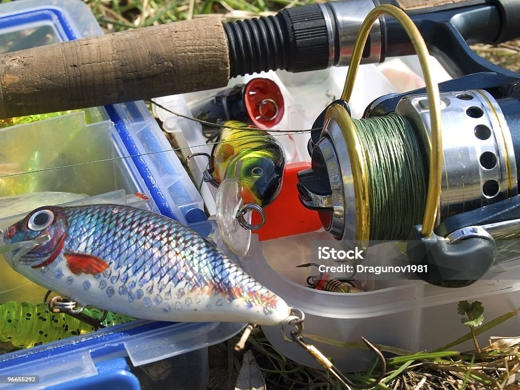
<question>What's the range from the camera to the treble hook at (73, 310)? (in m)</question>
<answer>It's roughly 0.275 m from the lens.</answer>
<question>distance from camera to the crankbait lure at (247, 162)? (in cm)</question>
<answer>It's about 31.3 cm away.</answer>
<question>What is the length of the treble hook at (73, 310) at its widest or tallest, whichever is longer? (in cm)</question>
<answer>I'd guess 1.9 cm.</answer>
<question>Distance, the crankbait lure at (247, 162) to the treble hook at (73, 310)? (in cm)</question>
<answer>Around 7.6 cm, point to point.</answer>
